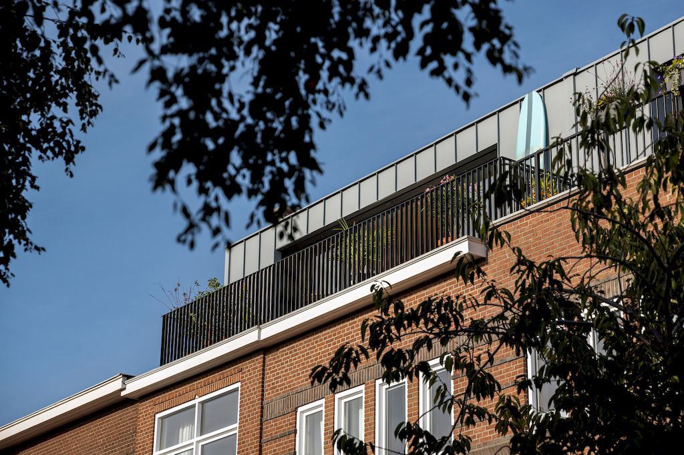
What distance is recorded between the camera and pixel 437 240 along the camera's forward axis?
17172 mm

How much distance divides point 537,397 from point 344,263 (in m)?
4.84

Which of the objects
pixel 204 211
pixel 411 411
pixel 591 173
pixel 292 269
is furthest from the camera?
pixel 292 269

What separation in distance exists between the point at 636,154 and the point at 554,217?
1.61 m

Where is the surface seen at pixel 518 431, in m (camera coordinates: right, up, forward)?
(1.80, -2.08, 11.53)

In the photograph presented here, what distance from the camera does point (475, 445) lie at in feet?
49.7

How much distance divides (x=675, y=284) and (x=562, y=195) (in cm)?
559

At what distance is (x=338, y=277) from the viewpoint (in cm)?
1855

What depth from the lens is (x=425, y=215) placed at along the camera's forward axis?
17.4 metres

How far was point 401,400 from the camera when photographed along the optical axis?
54.9 ft

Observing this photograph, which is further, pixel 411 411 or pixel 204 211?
pixel 411 411

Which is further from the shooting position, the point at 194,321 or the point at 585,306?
the point at 194,321

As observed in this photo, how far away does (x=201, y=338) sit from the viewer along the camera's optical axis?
68.7 ft

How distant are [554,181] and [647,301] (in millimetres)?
6222

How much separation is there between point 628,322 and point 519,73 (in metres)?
3.50

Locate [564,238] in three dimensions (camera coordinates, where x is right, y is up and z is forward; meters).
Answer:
(2.95, -0.15, 14.99)

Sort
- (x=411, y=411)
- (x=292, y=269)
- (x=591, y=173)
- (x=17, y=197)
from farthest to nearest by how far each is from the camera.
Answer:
(x=292, y=269), (x=411, y=411), (x=17, y=197), (x=591, y=173)

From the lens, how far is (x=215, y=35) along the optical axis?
23.3ft

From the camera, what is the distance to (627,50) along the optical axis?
9391 millimetres

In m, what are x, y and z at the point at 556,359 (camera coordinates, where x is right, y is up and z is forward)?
(1.89, -1.17, 9.98)

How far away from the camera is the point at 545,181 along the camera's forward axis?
15.6 meters

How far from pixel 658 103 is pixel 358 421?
6.51 metres

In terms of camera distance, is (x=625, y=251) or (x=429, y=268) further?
(x=429, y=268)
